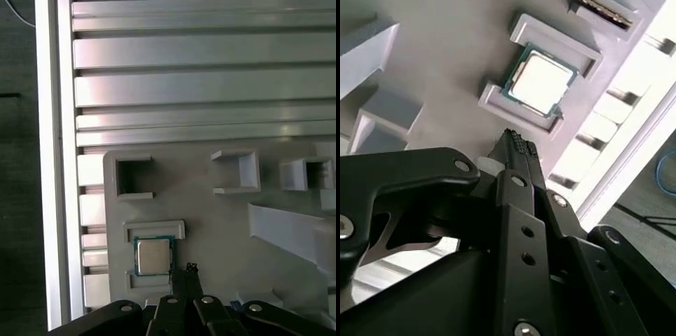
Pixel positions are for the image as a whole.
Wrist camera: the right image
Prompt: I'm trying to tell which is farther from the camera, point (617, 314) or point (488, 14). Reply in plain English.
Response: My answer is point (488, 14).

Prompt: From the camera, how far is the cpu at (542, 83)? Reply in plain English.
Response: The cpu at (542, 83) sits about 243 millimeters away.

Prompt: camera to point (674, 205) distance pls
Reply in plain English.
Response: 1353 millimeters from the camera.

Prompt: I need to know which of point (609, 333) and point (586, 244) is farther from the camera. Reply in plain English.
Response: Point (586, 244) is deeper.

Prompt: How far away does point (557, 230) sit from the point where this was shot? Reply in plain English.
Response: I'd say 111 millimeters.

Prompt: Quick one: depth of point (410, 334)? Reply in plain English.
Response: It's roughly 61 millimeters from the lens.

